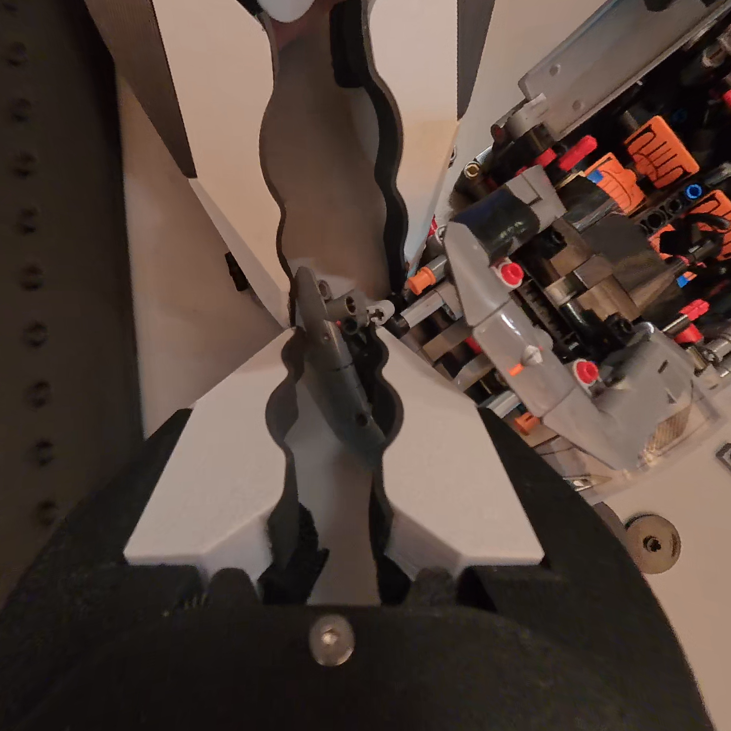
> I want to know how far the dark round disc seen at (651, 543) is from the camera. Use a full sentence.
Along the camera's viewing axis, the dark round disc seen at (651, 543) is 17.4 centimetres out.
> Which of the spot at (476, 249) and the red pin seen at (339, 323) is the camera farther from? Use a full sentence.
Of the spot at (476, 249) and the red pin seen at (339, 323), the one with the larger depth is the red pin seen at (339, 323).
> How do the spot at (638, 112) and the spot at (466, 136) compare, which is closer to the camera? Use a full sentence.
Of the spot at (466, 136) and the spot at (638, 112), the one nearer the lens is the spot at (638, 112).
